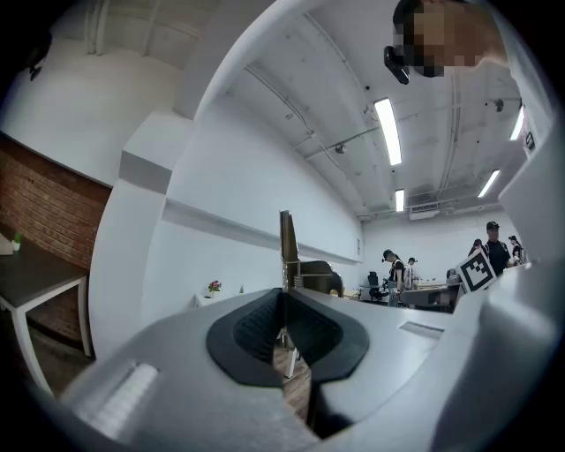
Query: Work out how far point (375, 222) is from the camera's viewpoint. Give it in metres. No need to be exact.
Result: Relative to the camera, point (375, 222) sits at a depth of 4.53 metres.
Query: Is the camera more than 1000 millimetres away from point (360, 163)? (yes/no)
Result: Yes.
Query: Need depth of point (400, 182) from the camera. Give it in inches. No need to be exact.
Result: The camera is separated from point (400, 182) by 111 inches.
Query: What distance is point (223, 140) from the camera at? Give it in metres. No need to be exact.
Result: Point (223, 140) sits 1.23 metres from the camera.
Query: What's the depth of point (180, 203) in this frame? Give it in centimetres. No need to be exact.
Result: Relative to the camera, point (180, 203) sits at a depth of 91 centimetres.
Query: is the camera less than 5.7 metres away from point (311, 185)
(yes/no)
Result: Yes.
